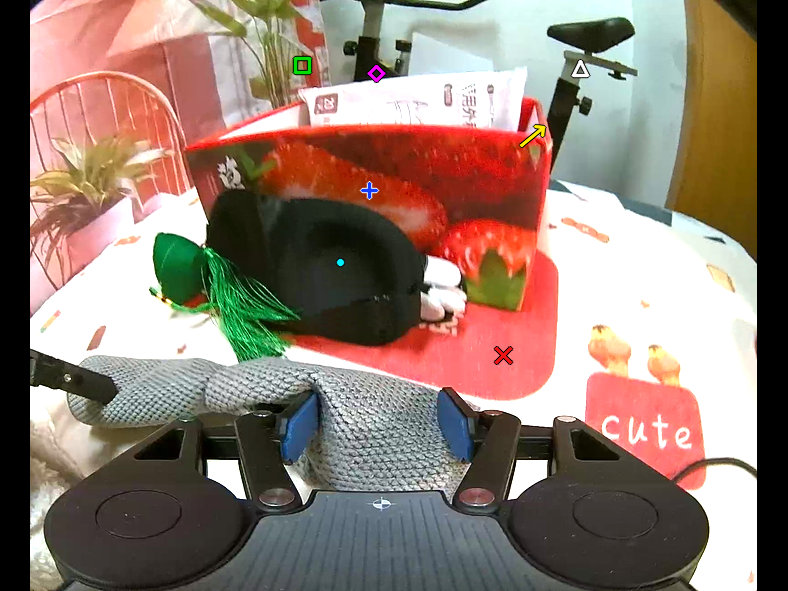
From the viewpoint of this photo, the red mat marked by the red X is 20.8 cm away.
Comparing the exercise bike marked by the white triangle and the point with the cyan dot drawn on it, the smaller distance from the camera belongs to the point with the cyan dot drawn on it.
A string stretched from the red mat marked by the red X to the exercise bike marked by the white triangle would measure 83.9 cm.
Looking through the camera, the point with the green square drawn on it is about 66.8 cm away.
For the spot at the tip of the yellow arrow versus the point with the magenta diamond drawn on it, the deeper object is the point with the magenta diamond drawn on it.
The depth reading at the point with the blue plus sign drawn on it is 21.2 cm.
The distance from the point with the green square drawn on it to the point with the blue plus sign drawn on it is 74.1 cm.
